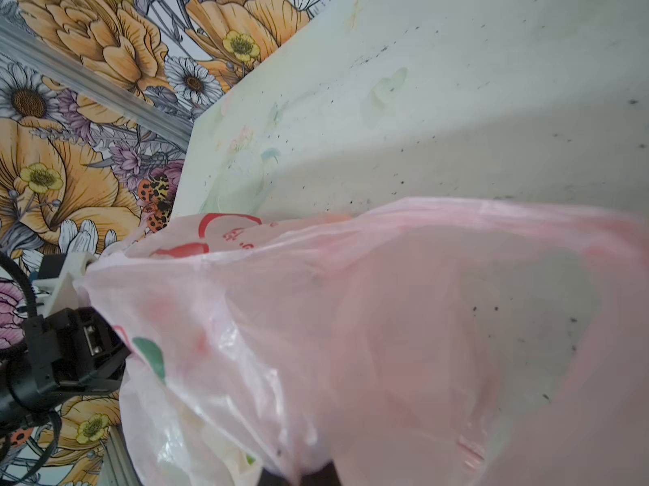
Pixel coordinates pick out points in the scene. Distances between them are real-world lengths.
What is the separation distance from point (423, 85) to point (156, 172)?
70.0cm

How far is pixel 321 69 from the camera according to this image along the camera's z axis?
366mm

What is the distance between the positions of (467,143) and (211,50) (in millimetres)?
495

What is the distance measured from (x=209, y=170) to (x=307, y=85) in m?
0.280

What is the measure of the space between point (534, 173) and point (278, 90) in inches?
14.50

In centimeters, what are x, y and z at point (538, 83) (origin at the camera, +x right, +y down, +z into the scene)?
(13.5, -9.5, 19.4)

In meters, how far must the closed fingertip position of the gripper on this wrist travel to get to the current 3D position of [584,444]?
0.145

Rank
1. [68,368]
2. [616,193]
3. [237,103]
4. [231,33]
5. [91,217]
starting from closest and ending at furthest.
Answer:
[616,193] < [68,368] < [231,33] < [237,103] < [91,217]

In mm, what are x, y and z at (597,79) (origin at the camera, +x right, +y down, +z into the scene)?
(152, -86, 175)

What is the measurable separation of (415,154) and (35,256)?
0.745 metres

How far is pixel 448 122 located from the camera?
22.7 centimetres

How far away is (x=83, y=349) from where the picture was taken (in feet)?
0.702

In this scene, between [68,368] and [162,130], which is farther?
[162,130]

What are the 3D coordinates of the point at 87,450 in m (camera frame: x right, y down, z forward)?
(-0.550, 0.452, 0.557)

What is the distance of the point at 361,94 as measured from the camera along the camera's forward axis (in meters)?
0.302

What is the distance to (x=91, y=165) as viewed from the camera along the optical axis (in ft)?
1.949

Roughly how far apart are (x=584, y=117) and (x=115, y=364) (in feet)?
1.246

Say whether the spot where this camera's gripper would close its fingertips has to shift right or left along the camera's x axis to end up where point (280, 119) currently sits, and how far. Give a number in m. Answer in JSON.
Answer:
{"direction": "left", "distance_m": 0.057}

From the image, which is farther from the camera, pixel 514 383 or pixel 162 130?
pixel 162 130

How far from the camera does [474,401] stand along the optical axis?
0.167 meters

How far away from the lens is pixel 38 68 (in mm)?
530

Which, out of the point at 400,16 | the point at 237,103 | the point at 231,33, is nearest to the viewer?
the point at 400,16

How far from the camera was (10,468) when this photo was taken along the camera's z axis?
47.7 centimetres

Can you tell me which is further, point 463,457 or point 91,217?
point 91,217

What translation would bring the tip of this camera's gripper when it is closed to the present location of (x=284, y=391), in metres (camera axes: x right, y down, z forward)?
(-0.006, 0.002, 0.017)

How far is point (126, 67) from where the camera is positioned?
554 millimetres

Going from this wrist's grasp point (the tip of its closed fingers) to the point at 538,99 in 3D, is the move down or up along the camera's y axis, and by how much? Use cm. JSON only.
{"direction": "up", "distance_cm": 13.9}
